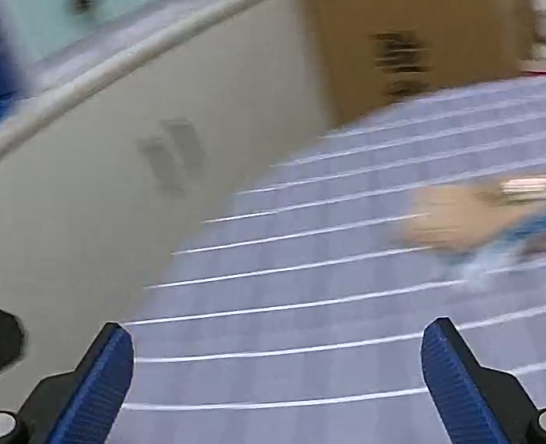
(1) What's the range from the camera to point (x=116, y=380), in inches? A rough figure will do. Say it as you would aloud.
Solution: Four inches
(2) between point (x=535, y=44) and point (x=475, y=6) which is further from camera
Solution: Point (x=535, y=44)
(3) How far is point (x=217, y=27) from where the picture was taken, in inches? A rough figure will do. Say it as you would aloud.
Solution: Thirty-six inches
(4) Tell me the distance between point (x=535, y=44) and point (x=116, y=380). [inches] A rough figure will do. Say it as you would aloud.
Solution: Fifty-seven inches
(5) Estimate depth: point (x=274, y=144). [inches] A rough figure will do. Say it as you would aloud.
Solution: Forty-three inches
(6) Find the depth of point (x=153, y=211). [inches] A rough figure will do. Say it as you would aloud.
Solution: Thirty-four inches
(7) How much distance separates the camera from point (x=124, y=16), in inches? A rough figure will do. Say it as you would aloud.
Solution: Thirty-three inches
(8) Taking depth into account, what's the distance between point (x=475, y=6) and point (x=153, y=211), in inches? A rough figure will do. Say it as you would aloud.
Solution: Thirty inches
